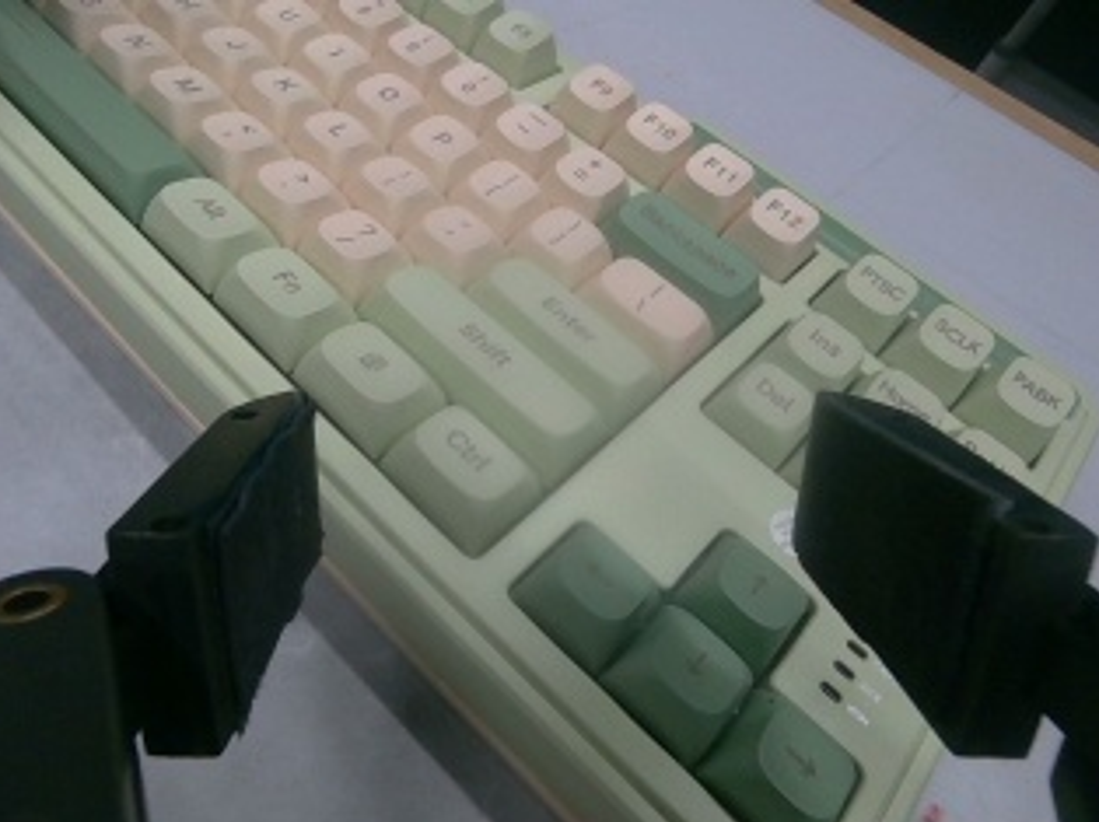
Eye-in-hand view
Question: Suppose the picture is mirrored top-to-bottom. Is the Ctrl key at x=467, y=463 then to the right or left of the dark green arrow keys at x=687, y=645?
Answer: left

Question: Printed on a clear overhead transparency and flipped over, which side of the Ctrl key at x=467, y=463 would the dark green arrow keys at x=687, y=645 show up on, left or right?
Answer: left

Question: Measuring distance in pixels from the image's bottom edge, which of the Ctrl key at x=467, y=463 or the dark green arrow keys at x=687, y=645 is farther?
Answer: the Ctrl key

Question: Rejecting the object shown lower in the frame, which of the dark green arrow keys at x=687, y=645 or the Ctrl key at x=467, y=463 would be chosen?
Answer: the Ctrl key

